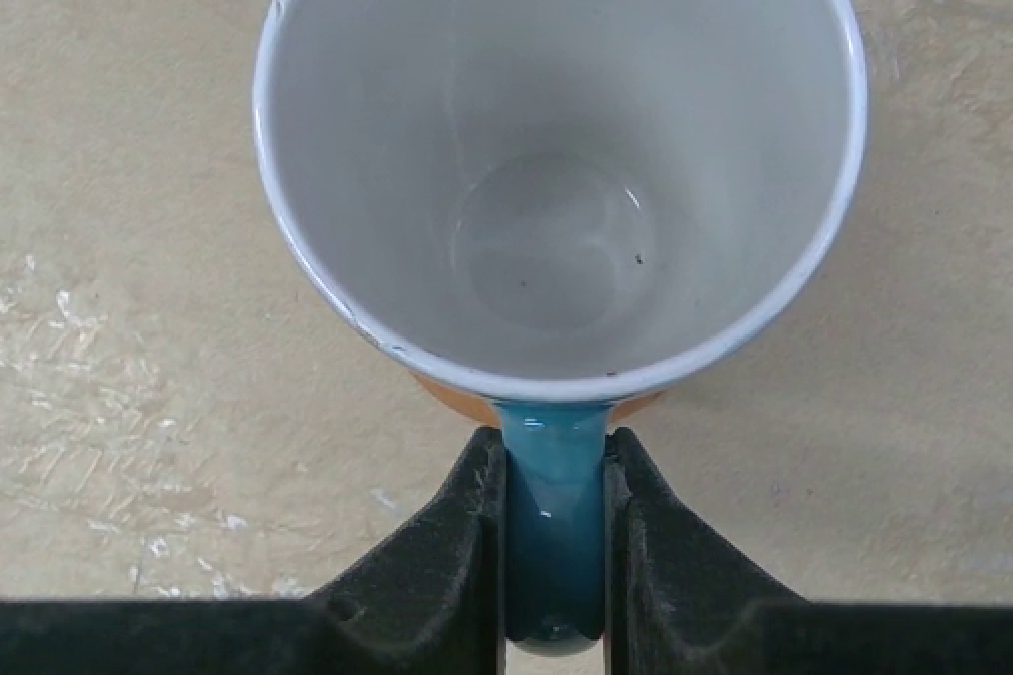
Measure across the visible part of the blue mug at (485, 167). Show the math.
Real size ~ 7.6 cm
Endpoints: (263, 35), (759, 330)
Size in pixels = sqrt((759 - 263)**2 + (330 - 35)**2) = 577 px
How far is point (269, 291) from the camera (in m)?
0.220
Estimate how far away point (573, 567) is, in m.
0.127
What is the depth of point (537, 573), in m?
0.128
